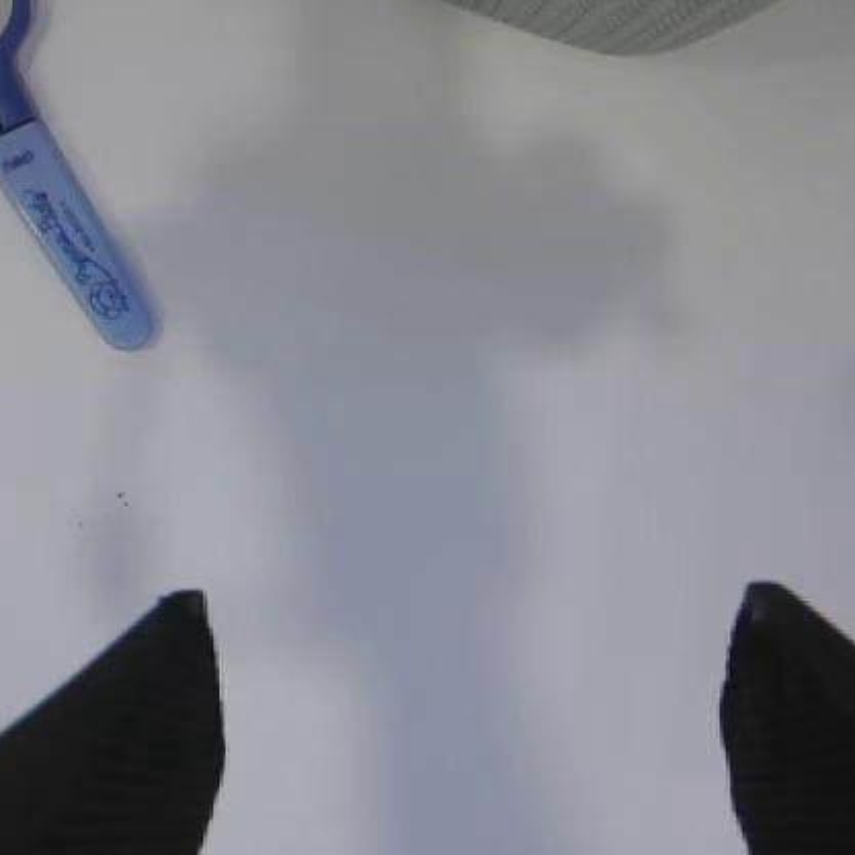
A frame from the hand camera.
Q1. State the lateral offset of the blue scissors near (3, 134) with respect to the gripper tips. Report lengths in centimetres.
A1. 12.7 centimetres left.

Q2. My hand camera: how far up or down to the blue scissors near (3, 134) from my aim? Report lengths in centimetres.
A2. 2.4 centimetres up.

Q3. how far forward along the gripper's axis is the blue scissors near (3, 134) relative to the finger tips
Report lengths in centimetres.
A3. About 19.4 centimetres.

